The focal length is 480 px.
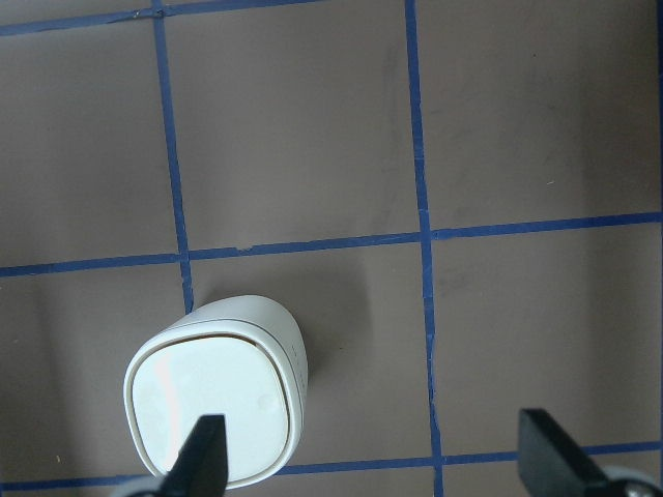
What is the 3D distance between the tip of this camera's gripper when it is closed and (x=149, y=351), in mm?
248

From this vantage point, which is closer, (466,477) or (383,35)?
(383,35)

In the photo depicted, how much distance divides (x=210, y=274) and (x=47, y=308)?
17.6 cm

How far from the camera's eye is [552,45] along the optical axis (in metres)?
0.449

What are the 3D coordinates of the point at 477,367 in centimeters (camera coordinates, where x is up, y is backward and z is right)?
(-12.0, -48.9, 14.5)

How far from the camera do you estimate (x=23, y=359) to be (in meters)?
0.505

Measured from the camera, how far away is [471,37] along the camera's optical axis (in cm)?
45.0

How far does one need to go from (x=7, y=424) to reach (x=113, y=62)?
15.63 inches

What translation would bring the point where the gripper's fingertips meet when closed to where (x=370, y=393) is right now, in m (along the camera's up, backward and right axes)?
(-0.092, -0.336, 0.026)

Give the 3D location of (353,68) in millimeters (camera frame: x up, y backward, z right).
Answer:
(171, -457, 19)

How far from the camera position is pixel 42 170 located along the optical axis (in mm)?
477

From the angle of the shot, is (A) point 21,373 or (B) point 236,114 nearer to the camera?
(B) point 236,114

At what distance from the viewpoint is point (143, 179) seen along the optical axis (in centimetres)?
47.5

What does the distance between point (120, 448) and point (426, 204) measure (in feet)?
1.348

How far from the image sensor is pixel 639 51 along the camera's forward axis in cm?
44.7

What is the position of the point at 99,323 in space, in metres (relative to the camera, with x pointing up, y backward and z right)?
(-0.077, -0.496, -0.241)

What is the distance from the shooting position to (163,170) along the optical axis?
47.4 centimetres

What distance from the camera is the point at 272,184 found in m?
0.473

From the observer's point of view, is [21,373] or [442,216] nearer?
[442,216]

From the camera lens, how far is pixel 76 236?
0.485 metres

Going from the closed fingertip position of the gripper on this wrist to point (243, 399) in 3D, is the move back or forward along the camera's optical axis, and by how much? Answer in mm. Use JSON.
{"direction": "forward", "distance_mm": 198}

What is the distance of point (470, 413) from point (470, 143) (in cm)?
27.3

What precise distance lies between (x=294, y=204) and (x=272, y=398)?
194mm

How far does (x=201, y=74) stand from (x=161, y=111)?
0.175 feet

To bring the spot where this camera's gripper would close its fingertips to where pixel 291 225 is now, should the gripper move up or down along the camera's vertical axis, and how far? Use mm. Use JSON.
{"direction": "up", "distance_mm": 81}
